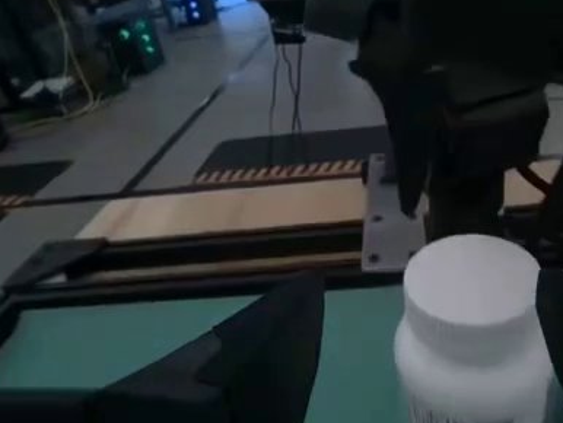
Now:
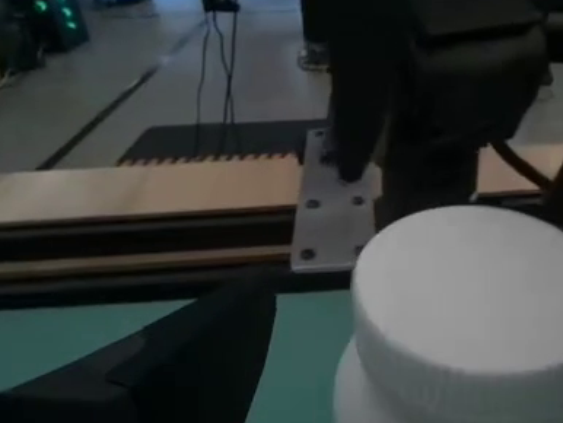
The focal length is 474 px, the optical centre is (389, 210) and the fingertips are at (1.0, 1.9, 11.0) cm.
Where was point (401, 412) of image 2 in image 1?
[434, 346]
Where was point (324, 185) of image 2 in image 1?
[385, 203]
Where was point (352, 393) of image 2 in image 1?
[407, 340]
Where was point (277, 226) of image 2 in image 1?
[351, 236]
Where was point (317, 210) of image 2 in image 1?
[380, 223]
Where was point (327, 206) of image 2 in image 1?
[388, 220]
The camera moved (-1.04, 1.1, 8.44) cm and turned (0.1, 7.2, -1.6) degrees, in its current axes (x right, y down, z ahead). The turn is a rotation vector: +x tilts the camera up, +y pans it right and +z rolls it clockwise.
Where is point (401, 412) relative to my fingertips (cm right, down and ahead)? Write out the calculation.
Match in image 1: (434, 346)
Lens distortion: small
Corrected for the turn = (434, 346) rotated by (-0.1, -7.2, 1.6) degrees = (370, 347)
Parallax in y = 347 − 412 = -65 px
Pixels from centre = 347 − 210 = 137 px
Depth = (focal length × move down − pixels from centre × move ahead) / parallax = (474 × 1.1 − 137 × 8.44) / (-65) = (521.4 − 1156.28) / (-65) = -634.88 / (-65) = 9.8 cm
Right of the camera = (x − centre x) × depth / focal length = (401 − 389) × 9.8 / 474 = 0.2 cm
Down from the camera = (y − centre y) × depth / focal length = (412 − 210) × 9.8 / 474 = 4.2 cm
Offset = (right, down, depth) − fingertips = (0.2, 4.2, 9.8) − (1.0, 1.9, 11.0) = (-0.8, 2.3, -1.2) cm
Is that point where the fingertips would close? maybe
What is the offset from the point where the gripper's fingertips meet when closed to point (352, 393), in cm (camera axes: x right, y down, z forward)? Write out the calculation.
Match in image 1: (407, 340)
Lens distortion: small
Corrected for the turn = (407, 340) rotated by (-0.1, -7.2, 1.6) degrees = (344, 341)
Parallax in y = 341 − 393 = -52 px
Pixels from centre = 341 − 210 = 131 px
Depth = (focal length × move down − pixels from centre × move ahead) / parallax = (474 × 1.1 − 131 × 8.44) / (-52) = (521.4 − 1105.64) / (-52) = -584.24 / (-52) = 11.2 cm
Right of the camera = (x − centre x) × depth / focal length = (352 − 389) × 11.2 / 474 = -0.9 cm
Down from the camera = (y − centre y) × depth / focal length = (393 − 210) × 11.2 / 474 = 4.3 cm
Offset = (right, down, depth) − fingertips = (-0.9, 4.3, 11.2) − (1.0, 1.9, 11.0) = (-1.9, 2.4, 0.2) cm
Is that point where the fingertips would close? no
